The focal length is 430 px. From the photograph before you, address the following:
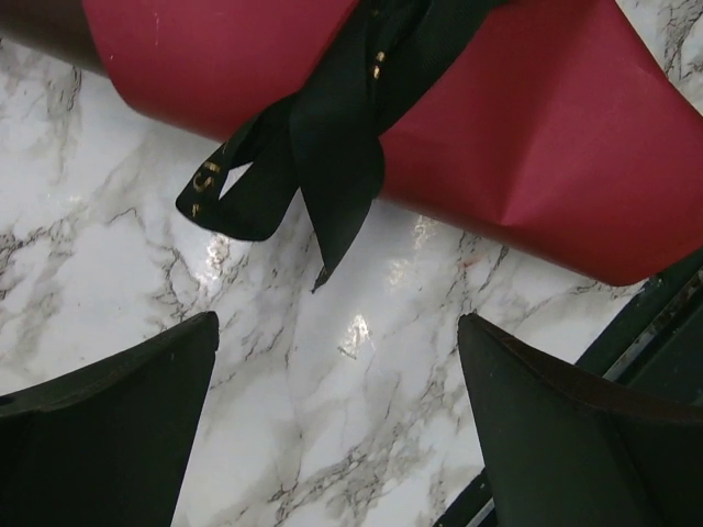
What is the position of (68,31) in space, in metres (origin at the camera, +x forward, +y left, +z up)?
(0.136, 0.091, 0.076)

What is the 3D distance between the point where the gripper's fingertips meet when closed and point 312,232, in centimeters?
7.9

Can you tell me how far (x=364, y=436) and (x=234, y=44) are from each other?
8.53 inches

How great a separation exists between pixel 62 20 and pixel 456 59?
12.6 centimetres

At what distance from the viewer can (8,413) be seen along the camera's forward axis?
2.59 inches

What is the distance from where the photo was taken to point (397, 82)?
0.126m

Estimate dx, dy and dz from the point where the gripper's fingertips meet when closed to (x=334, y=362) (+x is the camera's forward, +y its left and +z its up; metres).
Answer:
(0.092, 0.005, -0.034)

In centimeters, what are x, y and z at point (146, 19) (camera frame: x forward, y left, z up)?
(12.4, 6.0, 7.3)

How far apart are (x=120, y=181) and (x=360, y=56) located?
0.144 meters

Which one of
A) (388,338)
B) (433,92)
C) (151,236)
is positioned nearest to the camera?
(433,92)

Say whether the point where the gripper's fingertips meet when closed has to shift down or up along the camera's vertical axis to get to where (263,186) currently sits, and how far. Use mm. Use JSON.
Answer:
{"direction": "up", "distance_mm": 46}

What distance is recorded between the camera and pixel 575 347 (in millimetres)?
245

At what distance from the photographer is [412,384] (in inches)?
9.76

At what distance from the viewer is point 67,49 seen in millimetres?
143

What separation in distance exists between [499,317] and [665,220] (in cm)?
9.1

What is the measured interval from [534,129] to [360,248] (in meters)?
0.099

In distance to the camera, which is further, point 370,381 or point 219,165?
point 370,381

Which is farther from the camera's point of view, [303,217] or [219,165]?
[303,217]

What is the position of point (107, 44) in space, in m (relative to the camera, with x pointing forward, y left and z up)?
(0.127, 0.074, 0.067)

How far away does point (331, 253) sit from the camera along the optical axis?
16.4cm

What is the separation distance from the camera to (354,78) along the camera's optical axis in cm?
12.0

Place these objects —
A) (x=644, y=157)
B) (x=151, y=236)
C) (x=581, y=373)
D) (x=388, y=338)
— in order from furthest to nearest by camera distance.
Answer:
(x=388, y=338) → (x=151, y=236) → (x=644, y=157) → (x=581, y=373)

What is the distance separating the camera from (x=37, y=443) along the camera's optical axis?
0.065 m

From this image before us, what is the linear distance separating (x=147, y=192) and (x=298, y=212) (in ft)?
0.240

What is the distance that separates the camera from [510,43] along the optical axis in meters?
0.145

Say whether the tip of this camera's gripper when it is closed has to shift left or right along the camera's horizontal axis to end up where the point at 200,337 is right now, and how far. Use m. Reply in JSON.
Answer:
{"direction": "left", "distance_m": 0.041}

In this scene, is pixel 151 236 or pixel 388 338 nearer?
pixel 151 236
